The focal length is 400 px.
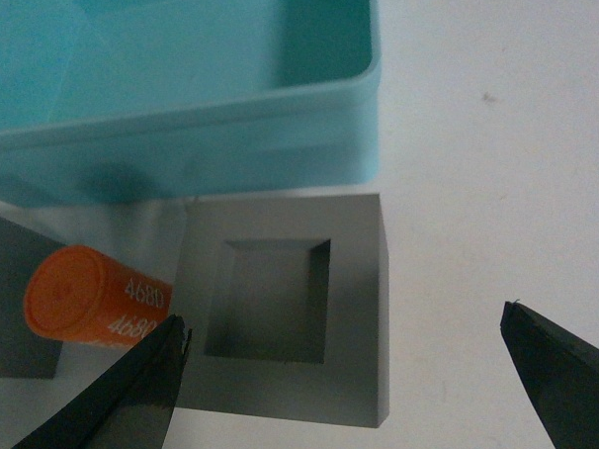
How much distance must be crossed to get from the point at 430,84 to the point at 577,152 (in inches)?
4.13

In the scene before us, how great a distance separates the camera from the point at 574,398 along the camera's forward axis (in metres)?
0.078

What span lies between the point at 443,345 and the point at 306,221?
4.39 inches

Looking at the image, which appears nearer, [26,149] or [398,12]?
[26,149]

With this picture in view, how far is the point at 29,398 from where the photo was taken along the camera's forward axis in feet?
0.882

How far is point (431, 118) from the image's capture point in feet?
0.901

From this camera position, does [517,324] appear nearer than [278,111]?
Yes

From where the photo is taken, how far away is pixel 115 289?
0.193 meters

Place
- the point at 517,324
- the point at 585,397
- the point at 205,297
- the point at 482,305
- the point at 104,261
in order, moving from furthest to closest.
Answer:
1. the point at 482,305
2. the point at 104,261
3. the point at 205,297
4. the point at 517,324
5. the point at 585,397

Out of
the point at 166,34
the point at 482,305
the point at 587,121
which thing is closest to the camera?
the point at 482,305

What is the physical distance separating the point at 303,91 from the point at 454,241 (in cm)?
13.1

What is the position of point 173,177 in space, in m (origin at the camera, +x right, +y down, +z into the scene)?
(-0.084, -0.031, 0.261)

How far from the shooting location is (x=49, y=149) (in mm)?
229

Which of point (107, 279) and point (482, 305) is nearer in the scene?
point (107, 279)

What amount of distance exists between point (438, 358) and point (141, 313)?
164 mm

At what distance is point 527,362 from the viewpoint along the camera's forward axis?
92 millimetres

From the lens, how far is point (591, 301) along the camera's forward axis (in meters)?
0.209

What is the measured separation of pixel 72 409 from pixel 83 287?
0.455 feet

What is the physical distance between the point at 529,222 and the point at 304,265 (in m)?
0.145

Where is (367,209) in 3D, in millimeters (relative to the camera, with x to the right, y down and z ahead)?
(29, -7, 169)

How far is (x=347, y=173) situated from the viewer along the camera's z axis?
250mm

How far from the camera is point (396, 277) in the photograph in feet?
0.780

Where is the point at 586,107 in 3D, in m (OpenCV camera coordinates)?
(0.182, -0.074, 0.250)
